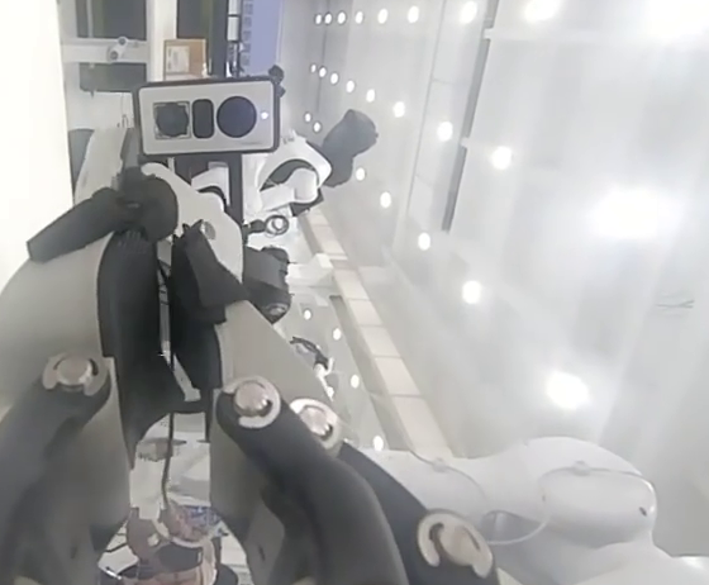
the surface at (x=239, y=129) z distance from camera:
0.24 meters.
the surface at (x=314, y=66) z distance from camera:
6.99 meters.
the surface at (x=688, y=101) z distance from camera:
5.08 meters.
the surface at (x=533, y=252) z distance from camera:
6.13 meters.
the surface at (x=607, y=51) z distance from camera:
5.48 meters.
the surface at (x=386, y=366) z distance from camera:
6.45 meters.
